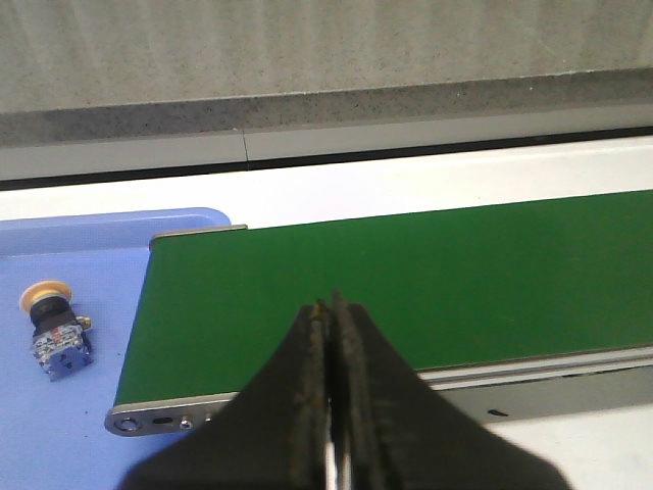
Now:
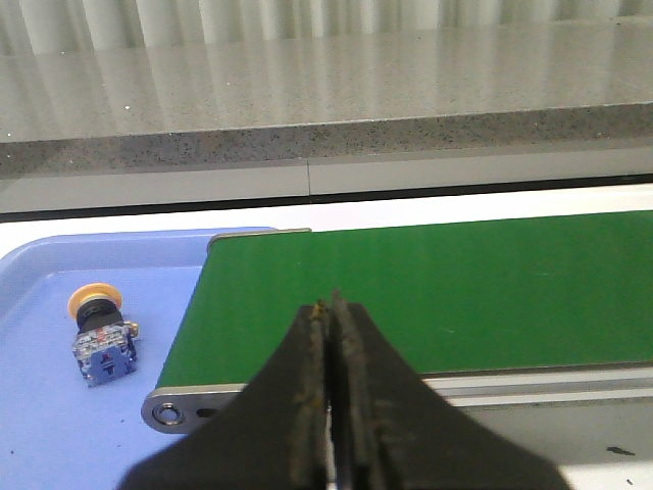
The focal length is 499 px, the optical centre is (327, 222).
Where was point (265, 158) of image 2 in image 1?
[200, 129]
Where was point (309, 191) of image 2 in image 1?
[246, 157]
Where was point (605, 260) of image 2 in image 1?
[498, 256]
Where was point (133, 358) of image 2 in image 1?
[89, 352]
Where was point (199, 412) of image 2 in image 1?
[155, 421]
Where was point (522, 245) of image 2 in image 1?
[433, 240]
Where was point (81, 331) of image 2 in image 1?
[37, 331]
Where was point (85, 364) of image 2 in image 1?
[45, 364]
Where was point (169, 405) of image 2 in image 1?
[128, 418]
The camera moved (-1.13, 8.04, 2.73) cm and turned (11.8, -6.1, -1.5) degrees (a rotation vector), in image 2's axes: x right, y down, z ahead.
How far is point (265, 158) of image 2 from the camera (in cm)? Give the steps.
Same point in image 1: (200, 129)
Lens distortion: small
With the camera's turn undone = (200, 129) rotated by (-11.8, 6.1, 1.5) degrees = (258, 231)
Parallax in y = 231 − 158 = 73 px
Pixels from centre = 231 − 222 = 9 px
Depth = (focal length × move down − pixels from centre × move ahead) / parallax = (499 × 8.04 − 9 × 2.73) / 73 = (4011.96 − 24.57) / 73 = 3987.39 / 73 = 54.6 cm
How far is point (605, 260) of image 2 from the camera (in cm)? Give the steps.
Same point in image 1: (498, 256)
Lens distortion: small
With the camera's turn undone = (498, 256) rotated by (-11.8, 6.1, 1.5) degrees = (566, 372)
Parallax in y = 372 − 260 = 112 px
Pixels from centre = 372 − 222 = 150 px
Depth = (focal length × move down − pixels from centre × move ahead) / parallax = (499 × 8.04 − 150 × 2.73) / 112 = (4011.96 − 409.5) / 112 = 3602.46 / 112 = 32.2 cm
